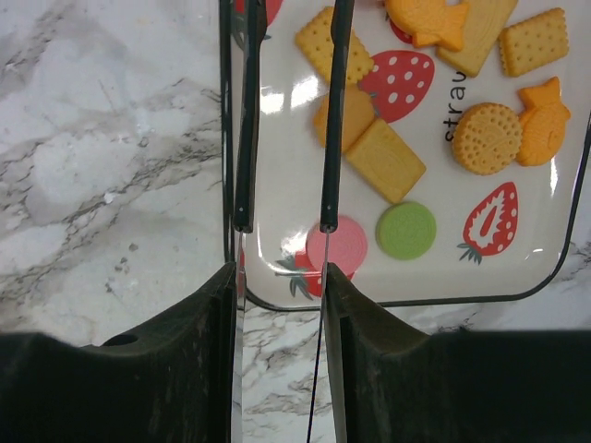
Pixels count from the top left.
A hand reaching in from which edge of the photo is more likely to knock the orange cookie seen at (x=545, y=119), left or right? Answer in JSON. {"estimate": "right"}
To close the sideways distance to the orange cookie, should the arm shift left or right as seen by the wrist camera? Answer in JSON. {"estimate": "right"}
